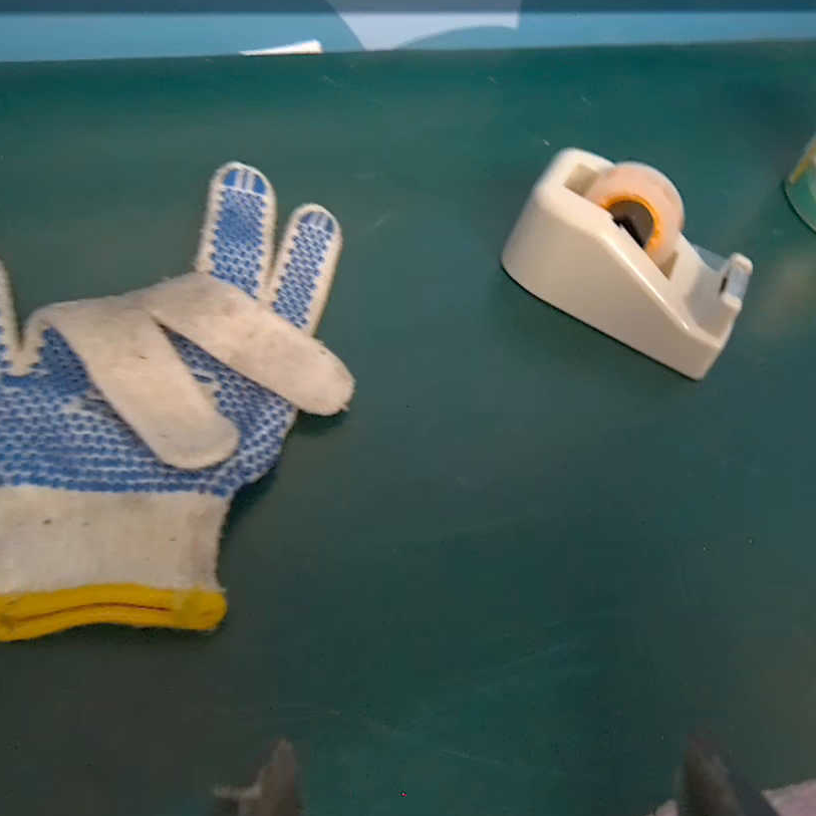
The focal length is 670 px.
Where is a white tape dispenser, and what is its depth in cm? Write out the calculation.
Location: (599, 251)
Edges: (529, 198), (739, 310)
Apparent span = sqrt((739 - 529)^2 + (310 - 198)^2) = 238 px
Real span: about 10.5 cm
Depth = focal length * real span / apparent span = 670 * 10.5 / 238 = 29.6 cm
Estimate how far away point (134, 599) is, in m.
0.20
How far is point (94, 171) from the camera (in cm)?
29.6
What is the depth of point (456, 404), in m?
0.28
